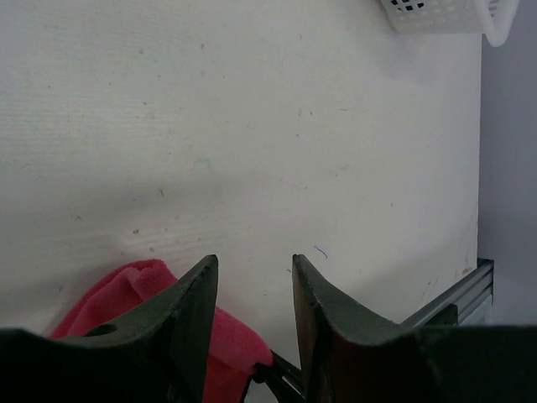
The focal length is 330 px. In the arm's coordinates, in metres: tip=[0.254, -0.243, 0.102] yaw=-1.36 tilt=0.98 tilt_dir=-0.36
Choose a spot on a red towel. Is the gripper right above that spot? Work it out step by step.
Red towel: pixel (237, 348)
Going straight down, the gripper lands at: (171, 232)
Offset right in the image ~ 0.033 m
Offset up in the image ~ -0.080 m
Image right, in the arm's axes = (cos(yaw), sin(yaw)) = (cos(-1.36), sin(-1.36)) = (0.209, -0.978)
Image up, in the arm's axes = (-sin(yaw), cos(yaw)) = (0.978, 0.209)
Move = offset right * image right + offset up * image up = 0.033 * (0.209, -0.978) + (-0.080) * (0.978, 0.209) = (-0.071, -0.049) m
New position = tip + move = (0.254, -0.243) + (-0.071, -0.049) = (0.183, -0.292) m
Length of the move = sqrt((-0.071)**2 + (-0.049)**2) = 0.086 m
Lined up (within 0.02 m)? 0.086 >= 0.02, so no
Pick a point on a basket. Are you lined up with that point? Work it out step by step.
Basket: pixel (489, 17)
Going straight down, the gripper lands at: (171, 232)
Offset right in the image ~ 0.251 m
Offset up in the image ~ 0.184 m
Image right, in the arm's axes = (cos(yaw), sin(yaw)) = (cos(-1.36), sin(-1.36)) = (0.209, -0.978)
Image up, in the arm's axes = (-sin(yaw), cos(yaw)) = (0.978, 0.209)
Move = offset right * image right + offset up * image up = 0.251 * (0.209, -0.978) + 0.184 * (0.978, 0.209) = (0.232, -0.207) m
New position = tip + move = (0.254, -0.243) + (0.232, -0.207) = (0.486, -0.450) m
Length of the move = sqrt(0.232**2 + (-0.207)**2) = 0.311 m
Lined up (within 0.02 m)? 0.311 >= 0.02, so no
